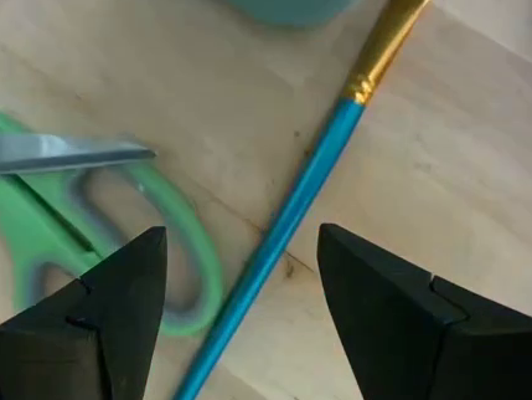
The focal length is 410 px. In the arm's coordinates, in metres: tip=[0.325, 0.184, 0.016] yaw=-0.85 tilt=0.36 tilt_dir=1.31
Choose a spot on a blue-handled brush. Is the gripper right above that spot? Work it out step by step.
Blue-handled brush: at (315, 181)
Spot straight below the gripper: (259, 229)
Offset right in the image ≈ 0.017 m
Offset up in the image ≈ 0.017 m
Image right, in the arm's axes = (cos(yaw), sin(yaw)) = (cos(-0.85), sin(-0.85)) = (0.660, -0.751)
Image up, in the arm's axes = (-sin(yaw), cos(yaw)) = (0.751, 0.660)
Move = offset right · image right + offset up · image up = 0.017 · (0.660, -0.751) + 0.017 · (0.751, 0.660) = (0.024, -0.002) m
Goal = tip + move = (0.325, 0.184) + (0.024, -0.002) = (0.349, 0.182) m
Distance to move = √(0.024² + (-0.002)²) = 0.024 m
Lined up (within 0.02 m)? 0.024 ≥ 0.02, so no
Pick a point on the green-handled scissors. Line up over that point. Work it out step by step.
Green-handled scissors: at (46, 222)
Spot straight below the gripper: (259, 229)
Offset right in the image ≈ -0.071 m
Offset up in the image ≈ 0.002 m
Image right, in the arm's axes = (cos(yaw), sin(yaw)) = (cos(-0.85), sin(-0.85)) = (0.660, -0.751)
Image up, in the arm's axes = (-sin(yaw), cos(yaw)) = (0.751, 0.660)
Move = offset right · image right + offset up · image up = -0.071 · (0.660, -0.751) + 0.002 · (0.751, 0.660) = (-0.045, 0.055) m
Goal = tip + move = (0.325, 0.184) + (-0.045, 0.055) = (0.280, 0.239) m
Distance to move = √((-0.045)² + 0.055²) = 0.071 m
Lined up to begin with (within 0.02 m)? 0.071 ≥ 0.02, so no
